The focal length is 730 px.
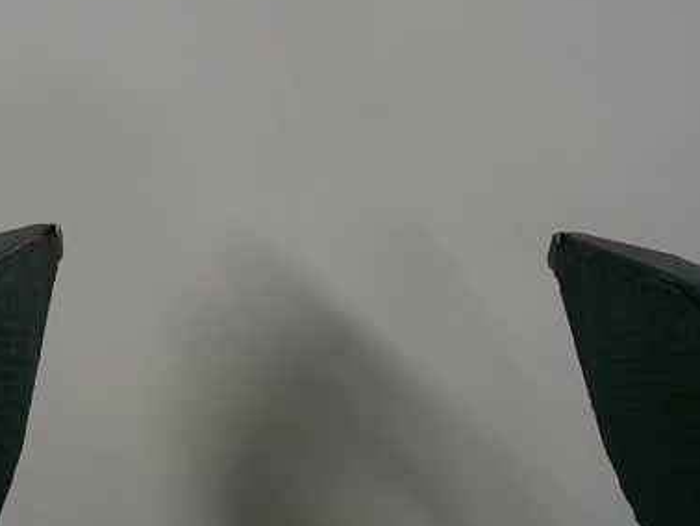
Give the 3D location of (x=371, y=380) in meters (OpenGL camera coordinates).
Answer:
(0.003, -0.020, -0.129)

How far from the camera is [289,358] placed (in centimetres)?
13.2

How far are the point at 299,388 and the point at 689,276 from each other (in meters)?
0.068

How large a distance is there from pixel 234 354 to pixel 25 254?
54 millimetres

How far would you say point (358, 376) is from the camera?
0.130 m

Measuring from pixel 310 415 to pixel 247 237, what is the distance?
4.3 centimetres

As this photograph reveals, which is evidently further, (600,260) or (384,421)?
(384,421)

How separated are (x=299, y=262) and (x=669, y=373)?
8.0 cm

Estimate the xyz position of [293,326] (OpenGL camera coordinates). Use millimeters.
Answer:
(-11, -12, -136)

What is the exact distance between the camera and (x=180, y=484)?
115mm

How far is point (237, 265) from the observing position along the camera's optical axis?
5.73 inches

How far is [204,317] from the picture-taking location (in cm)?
13.6

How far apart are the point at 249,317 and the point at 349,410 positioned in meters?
0.026

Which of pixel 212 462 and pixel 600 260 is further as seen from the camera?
pixel 212 462

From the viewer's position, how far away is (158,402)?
0.405 feet

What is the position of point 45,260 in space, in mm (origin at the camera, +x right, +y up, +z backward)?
(-40, 0, -92)

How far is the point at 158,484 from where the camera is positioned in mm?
114

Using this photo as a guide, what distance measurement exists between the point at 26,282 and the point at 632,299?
0.070 m

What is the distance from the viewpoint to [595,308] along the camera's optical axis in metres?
0.096

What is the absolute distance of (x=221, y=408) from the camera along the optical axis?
0.124 meters
